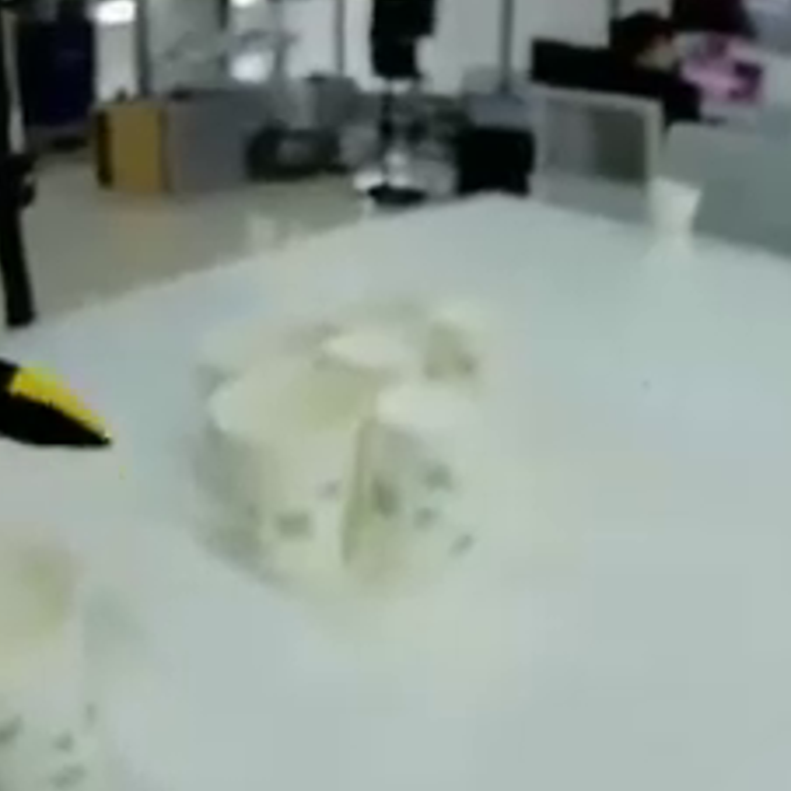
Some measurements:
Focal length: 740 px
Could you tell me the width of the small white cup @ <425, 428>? Roughly 0.054 m.
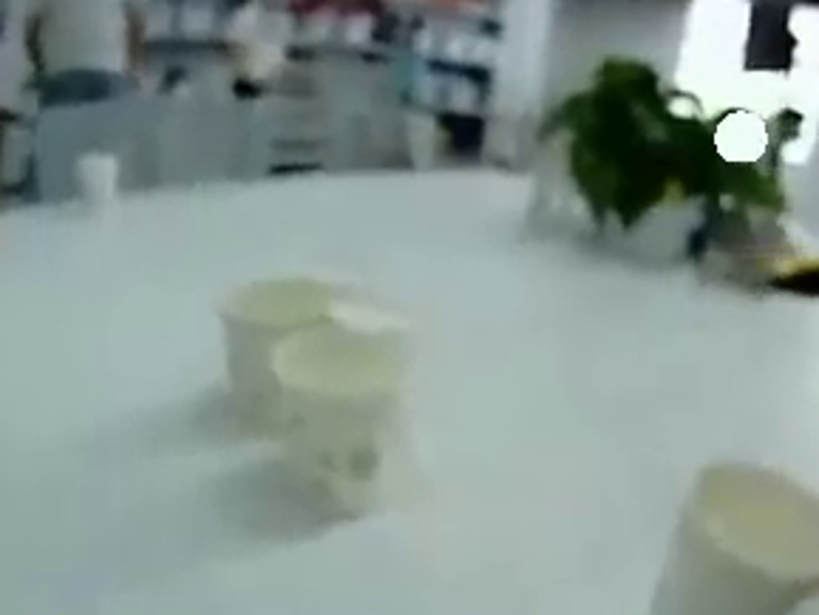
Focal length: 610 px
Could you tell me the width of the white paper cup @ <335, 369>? Roughly 0.059 m.
